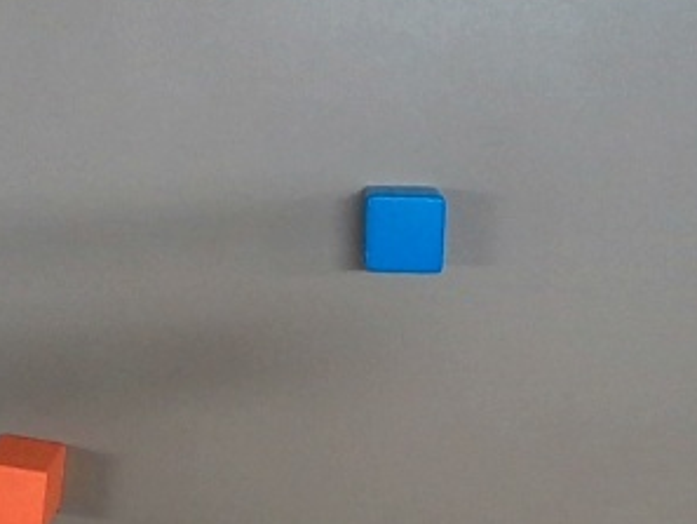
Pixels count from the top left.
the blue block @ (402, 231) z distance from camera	57.2 cm
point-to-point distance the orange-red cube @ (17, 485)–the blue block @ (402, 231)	30.7 cm
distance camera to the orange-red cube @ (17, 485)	60.5 cm
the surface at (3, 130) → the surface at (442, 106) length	29.5 cm
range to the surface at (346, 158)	61.1 cm
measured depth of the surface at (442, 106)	60.5 cm
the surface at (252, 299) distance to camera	63.0 cm
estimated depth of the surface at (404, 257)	57.5 cm
